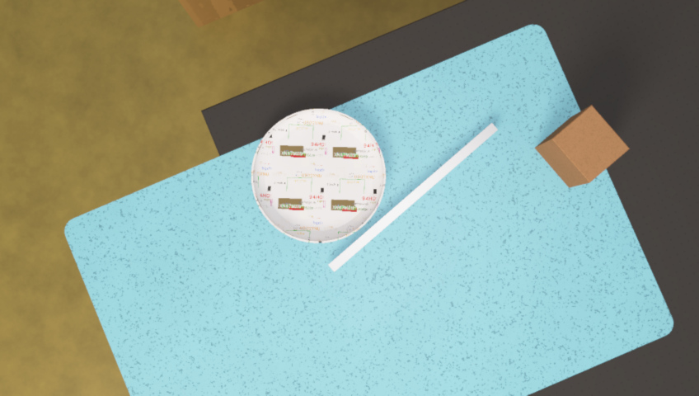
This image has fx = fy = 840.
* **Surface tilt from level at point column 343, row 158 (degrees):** 0
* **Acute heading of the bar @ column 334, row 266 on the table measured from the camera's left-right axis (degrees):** 41
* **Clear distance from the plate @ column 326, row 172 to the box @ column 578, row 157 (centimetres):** 19.3
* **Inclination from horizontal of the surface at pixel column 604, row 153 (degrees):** 0
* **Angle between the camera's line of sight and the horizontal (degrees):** 87
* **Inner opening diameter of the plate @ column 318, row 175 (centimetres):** 16.5
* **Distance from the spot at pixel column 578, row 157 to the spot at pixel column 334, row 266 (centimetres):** 32.4
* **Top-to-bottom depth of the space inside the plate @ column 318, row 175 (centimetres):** 1.5
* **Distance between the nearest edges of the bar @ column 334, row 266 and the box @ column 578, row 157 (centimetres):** 5.3
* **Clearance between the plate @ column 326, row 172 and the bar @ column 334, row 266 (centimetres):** 0.9
